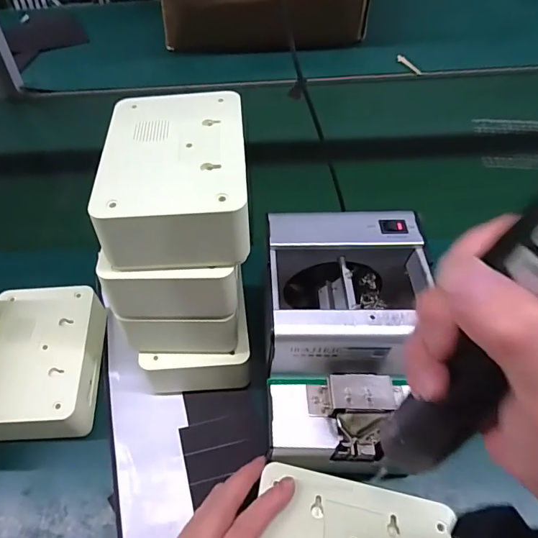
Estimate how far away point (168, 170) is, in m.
0.293
